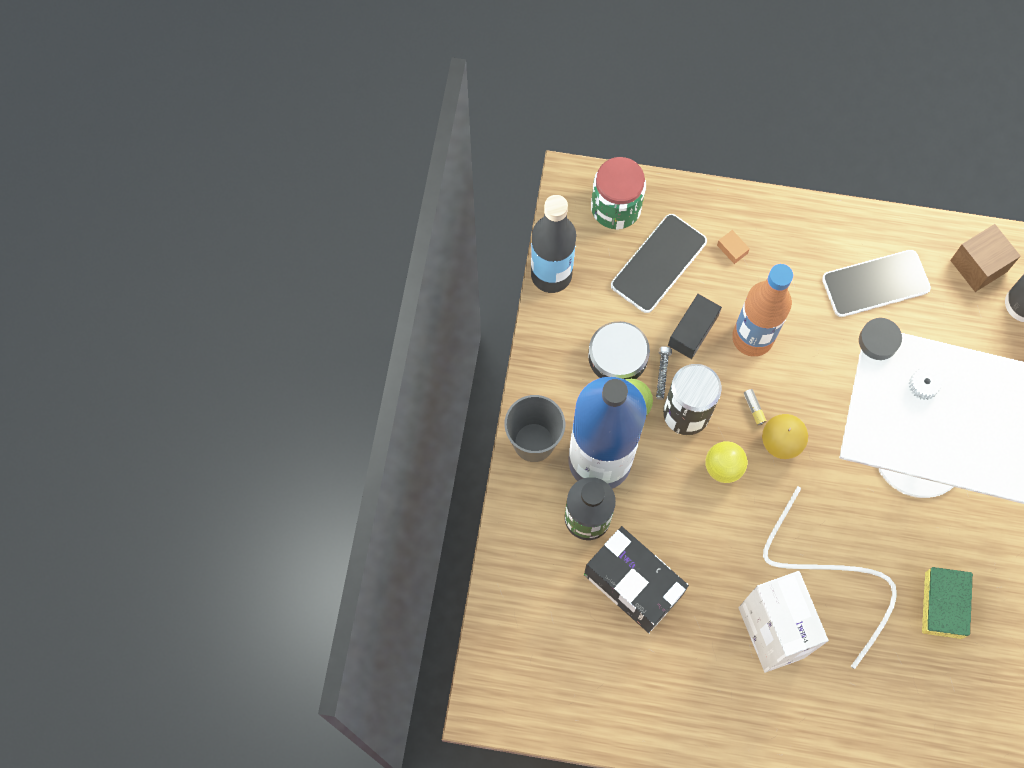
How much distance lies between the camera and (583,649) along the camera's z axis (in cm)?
196.2

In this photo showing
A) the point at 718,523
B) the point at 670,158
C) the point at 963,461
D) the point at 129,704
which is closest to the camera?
the point at 963,461

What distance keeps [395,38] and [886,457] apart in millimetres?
1793

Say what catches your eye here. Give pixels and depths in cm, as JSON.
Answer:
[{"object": "bottle", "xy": [764, 313], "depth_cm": 194.9}, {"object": "cap", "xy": [880, 338], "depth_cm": 188.7}]

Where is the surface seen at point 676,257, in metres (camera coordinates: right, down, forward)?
(0.238, -0.183, 2.130)

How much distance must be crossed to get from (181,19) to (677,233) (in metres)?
1.601

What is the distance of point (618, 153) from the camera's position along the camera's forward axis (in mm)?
3166

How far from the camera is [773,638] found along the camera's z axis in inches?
72.25

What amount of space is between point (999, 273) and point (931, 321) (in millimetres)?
117

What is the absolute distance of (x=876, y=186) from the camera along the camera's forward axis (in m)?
3.142

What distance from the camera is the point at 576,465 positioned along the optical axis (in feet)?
6.473

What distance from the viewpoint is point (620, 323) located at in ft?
6.790

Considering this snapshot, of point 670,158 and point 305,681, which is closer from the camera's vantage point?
point 305,681

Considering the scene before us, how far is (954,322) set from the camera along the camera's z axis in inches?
82.99

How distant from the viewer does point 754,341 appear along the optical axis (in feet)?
6.677

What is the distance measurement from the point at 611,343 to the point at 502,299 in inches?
40.16

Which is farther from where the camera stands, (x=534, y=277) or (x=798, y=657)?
(x=534, y=277)

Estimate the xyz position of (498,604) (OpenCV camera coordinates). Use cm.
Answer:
(-1.8, 29.6, 198.1)
